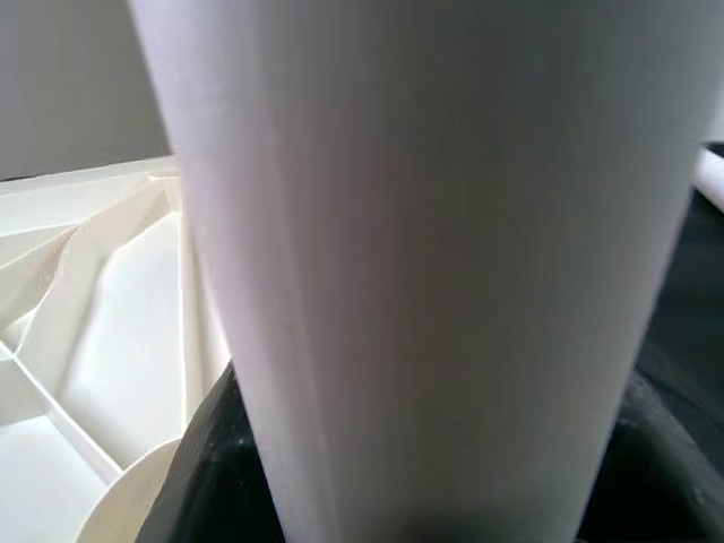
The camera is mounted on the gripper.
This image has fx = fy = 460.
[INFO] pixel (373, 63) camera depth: 0.04m
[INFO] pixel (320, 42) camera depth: 0.04m
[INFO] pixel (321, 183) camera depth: 0.04m
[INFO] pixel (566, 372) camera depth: 0.05m
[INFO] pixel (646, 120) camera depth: 0.04m
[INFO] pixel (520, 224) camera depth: 0.04m
